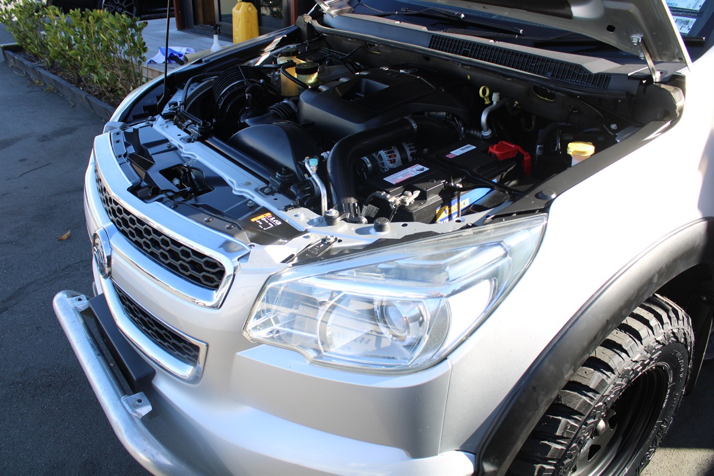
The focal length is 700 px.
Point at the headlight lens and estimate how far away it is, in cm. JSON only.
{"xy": [395, 299], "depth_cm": 130.9}
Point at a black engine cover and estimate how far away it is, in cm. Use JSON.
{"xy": [380, 99], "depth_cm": 200.3}
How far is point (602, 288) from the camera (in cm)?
138.2
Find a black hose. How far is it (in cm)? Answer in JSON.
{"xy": [372, 144], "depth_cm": 182.7}
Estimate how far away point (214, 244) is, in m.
1.452
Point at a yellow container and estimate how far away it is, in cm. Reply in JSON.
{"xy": [284, 81], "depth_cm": 248.9}
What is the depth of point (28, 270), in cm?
267.6
